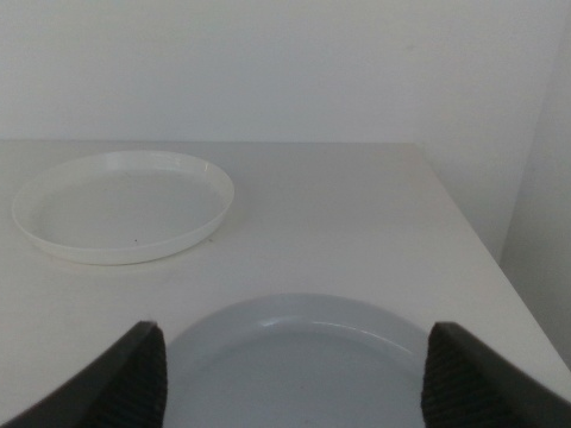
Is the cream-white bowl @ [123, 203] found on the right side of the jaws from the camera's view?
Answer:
No.
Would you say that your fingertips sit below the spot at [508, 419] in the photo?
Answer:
No.
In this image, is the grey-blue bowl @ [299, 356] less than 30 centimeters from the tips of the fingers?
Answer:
Yes.
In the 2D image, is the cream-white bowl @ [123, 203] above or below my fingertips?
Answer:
In the 2D image, the cream-white bowl @ [123, 203] is above the fingertips.
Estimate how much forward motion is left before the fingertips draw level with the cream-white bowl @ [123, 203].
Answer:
The cream-white bowl @ [123, 203]: 14.5 inches.
